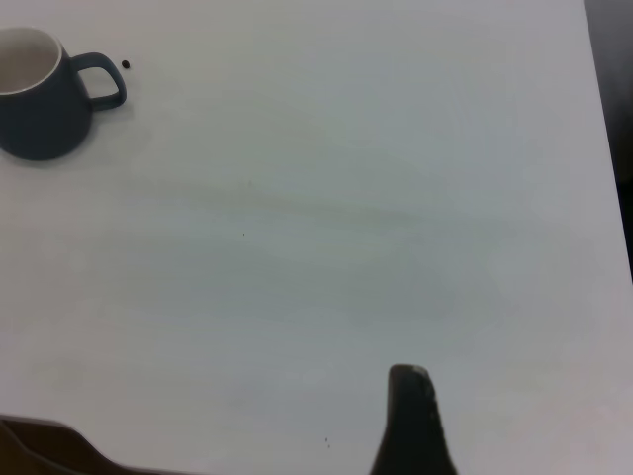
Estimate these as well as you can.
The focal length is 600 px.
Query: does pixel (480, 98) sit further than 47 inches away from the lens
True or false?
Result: false
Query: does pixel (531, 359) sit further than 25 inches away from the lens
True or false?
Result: false
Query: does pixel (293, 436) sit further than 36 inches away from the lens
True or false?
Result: false
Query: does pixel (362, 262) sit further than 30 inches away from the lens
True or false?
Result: false
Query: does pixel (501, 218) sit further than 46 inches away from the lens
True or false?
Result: false
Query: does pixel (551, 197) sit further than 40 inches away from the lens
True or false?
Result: false
